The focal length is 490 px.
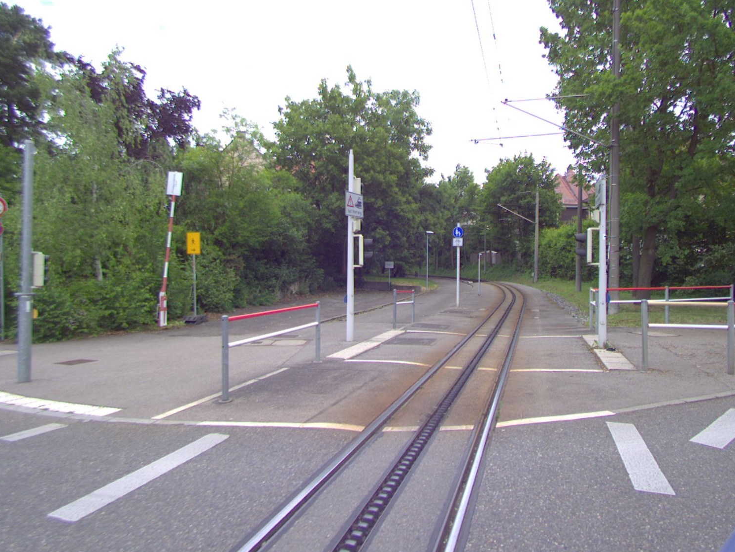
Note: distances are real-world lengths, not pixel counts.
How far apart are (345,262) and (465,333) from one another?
2416cm

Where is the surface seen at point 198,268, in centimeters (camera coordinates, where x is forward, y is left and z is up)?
(1689, 578, 27)

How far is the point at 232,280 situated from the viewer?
18.7m

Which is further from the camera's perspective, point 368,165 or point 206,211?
point 368,165

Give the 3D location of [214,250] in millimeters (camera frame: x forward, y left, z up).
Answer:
(17650, 5505, 875)

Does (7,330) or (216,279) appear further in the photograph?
(216,279)

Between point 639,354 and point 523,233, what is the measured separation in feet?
153

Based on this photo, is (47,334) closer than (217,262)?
Yes

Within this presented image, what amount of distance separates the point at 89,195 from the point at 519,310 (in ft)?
46.4

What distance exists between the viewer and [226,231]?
1812 cm

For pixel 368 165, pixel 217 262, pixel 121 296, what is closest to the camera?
pixel 121 296

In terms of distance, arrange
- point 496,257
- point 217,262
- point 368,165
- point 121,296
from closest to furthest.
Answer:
point 121,296 < point 217,262 < point 368,165 < point 496,257

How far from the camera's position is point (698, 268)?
76.8 feet

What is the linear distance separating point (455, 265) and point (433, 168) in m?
48.7

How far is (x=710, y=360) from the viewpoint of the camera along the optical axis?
7267 millimetres

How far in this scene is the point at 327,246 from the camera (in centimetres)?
3043

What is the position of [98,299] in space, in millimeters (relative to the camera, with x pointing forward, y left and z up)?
(12786, 6942, -577)

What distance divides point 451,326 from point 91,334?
8971 mm

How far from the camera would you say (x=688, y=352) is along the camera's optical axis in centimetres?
795

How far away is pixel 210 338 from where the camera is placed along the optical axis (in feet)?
38.1

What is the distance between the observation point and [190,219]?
1791 centimetres

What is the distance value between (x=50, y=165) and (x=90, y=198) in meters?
1.14

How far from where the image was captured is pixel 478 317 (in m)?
15.3
